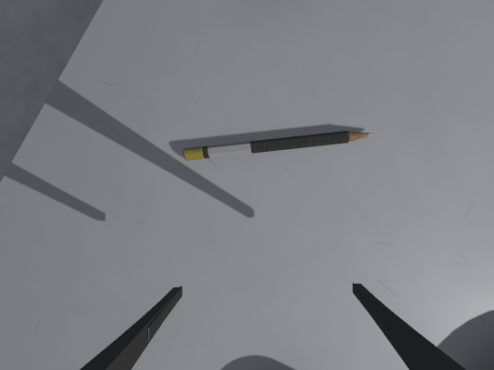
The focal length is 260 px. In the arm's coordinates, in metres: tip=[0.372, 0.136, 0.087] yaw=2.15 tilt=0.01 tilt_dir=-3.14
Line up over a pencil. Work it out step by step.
Pencil: at (272, 144)
Going straight down, the gripper lands at: (266, 265)
Error right in the image: about 0.005 m
Error up in the image: about 0.090 m
Image right, in the arm's axes = (cos(yaw), sin(yaw)) = (cos(2.15), sin(2.15)) = (-0.547, 0.837)
Image up, in the arm's axes = (-sin(yaw), cos(yaw)) = (-0.837, -0.547)
Move = error right * image right + error up * image up = 0.005 * (-0.547, 0.837) + 0.090 * (-0.837, -0.547) = (-0.078, -0.045) m
Target = tip + move = (0.372, 0.136) + (-0.078, -0.045) = (0.294, 0.091) m
Length of the move = sqrt((-0.078)^2 + (-0.045)^2) = 0.090 m
Already lined up (within 0.02 m)? 0.090 >= 0.02, so no
